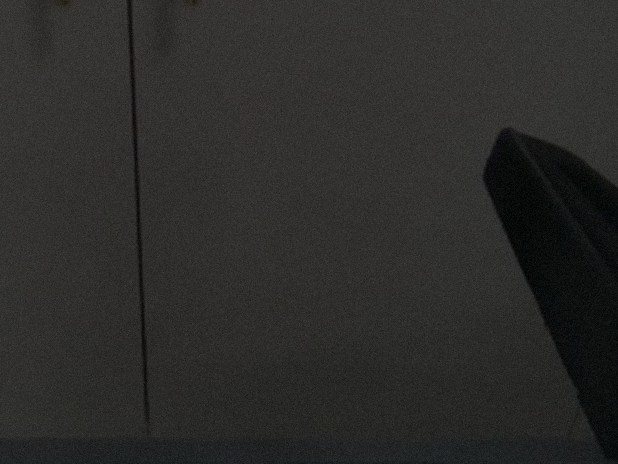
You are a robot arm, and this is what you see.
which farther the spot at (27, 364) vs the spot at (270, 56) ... the spot at (27, 364)
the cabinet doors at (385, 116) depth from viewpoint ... 23 inches
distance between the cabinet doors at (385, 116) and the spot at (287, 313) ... 8 inches
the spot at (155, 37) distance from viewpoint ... 21 inches
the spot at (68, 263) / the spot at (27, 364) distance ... 5 inches
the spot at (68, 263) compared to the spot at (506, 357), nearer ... the spot at (68, 263)
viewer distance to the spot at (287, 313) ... 27 inches
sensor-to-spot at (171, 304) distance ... 27 inches
